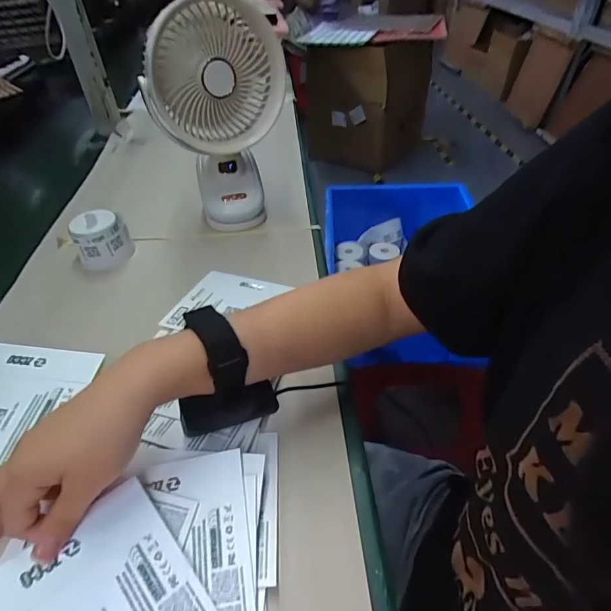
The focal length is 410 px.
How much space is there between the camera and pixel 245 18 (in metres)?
0.476

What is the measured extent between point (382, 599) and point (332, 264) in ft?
2.256

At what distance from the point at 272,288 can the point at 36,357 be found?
0.788 feet

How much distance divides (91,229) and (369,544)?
1.522 feet

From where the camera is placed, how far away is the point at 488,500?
0.226m

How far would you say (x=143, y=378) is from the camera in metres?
0.228

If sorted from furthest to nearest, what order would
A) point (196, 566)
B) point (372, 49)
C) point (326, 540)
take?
point (372, 49) → point (326, 540) → point (196, 566)

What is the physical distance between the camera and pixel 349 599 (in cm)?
25.4

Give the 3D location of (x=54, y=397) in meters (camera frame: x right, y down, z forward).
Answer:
(-0.196, 0.072, 0.316)

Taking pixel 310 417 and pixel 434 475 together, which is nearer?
pixel 310 417

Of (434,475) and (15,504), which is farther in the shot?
(434,475)

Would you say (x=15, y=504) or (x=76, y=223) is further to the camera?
(x=76, y=223)

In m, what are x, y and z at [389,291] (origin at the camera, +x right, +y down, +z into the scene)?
(0.063, -0.010, 0.306)

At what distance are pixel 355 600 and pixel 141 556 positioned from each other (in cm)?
13.5

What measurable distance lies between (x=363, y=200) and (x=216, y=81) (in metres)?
0.514

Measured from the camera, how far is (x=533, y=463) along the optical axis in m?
0.185

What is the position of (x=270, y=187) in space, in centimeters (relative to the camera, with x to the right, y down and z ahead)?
(-10.4, -35.0, 122.8)

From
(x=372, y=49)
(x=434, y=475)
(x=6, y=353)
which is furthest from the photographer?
(x=372, y=49)

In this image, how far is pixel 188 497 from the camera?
0.882 feet

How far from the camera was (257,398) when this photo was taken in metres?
0.298

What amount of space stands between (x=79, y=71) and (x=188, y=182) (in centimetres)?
27.4

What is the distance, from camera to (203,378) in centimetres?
25.6

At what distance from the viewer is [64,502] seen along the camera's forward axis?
0.226m
